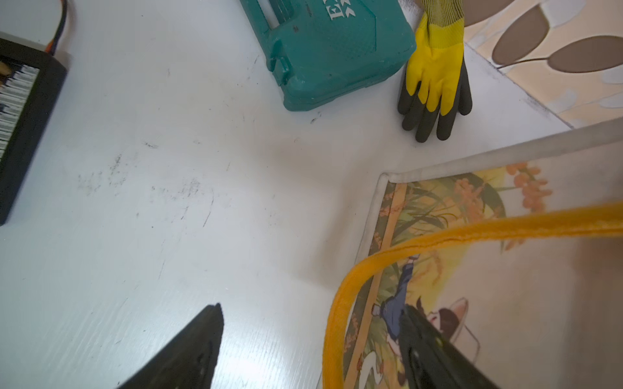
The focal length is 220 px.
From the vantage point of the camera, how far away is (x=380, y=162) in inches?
12.01

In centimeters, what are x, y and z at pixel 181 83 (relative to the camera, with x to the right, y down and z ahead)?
(-14.0, -11.3, 23.7)

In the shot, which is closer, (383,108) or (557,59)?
(383,108)

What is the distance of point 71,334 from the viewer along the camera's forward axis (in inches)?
7.35

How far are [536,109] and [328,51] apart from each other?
1.591ft

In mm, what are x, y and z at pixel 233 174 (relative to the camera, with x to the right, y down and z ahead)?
(-86, -20, 242)

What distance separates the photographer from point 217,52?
0.252m

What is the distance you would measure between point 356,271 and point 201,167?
0.607 feet

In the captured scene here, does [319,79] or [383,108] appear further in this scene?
[383,108]

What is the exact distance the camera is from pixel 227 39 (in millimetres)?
258

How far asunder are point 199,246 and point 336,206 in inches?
6.31

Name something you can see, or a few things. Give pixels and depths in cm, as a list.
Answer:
- yellow handle [340, 302]: 17.3 cm

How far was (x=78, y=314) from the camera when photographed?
7.46 inches

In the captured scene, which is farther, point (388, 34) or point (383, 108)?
point (383, 108)

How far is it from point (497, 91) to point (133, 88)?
0.572m

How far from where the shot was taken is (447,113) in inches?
12.55

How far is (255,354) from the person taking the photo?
0.750 feet

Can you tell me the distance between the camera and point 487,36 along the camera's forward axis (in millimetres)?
402
